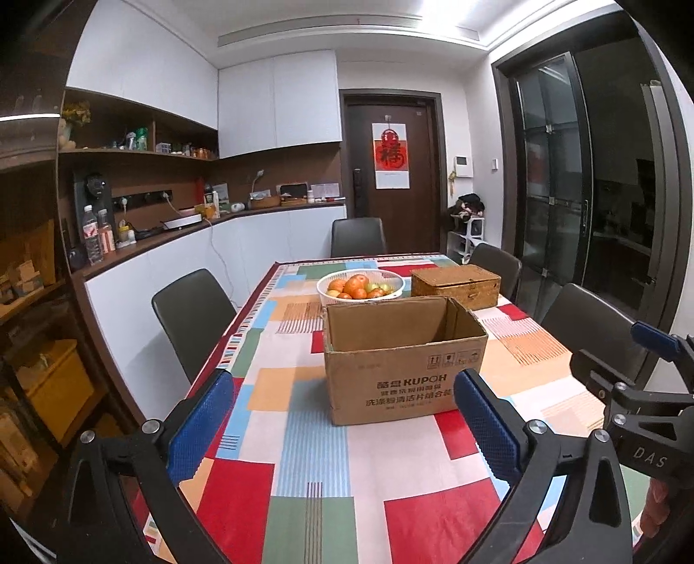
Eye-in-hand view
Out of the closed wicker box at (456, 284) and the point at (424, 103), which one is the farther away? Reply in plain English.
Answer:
Between the closed wicker box at (456, 284) and the point at (424, 103), the more distant from the lens is the point at (424, 103).
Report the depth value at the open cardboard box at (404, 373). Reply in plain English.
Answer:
The depth at the open cardboard box at (404, 373) is 34.1 cm.
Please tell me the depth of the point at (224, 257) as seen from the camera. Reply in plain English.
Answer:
The point at (224, 257) has a depth from the camera of 171.2 cm.
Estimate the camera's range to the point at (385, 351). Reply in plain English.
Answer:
The estimated depth of the point at (385, 351) from the camera is 32.5 cm.
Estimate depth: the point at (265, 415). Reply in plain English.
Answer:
The photo places the point at (265, 415) at a depth of 40.7 cm.
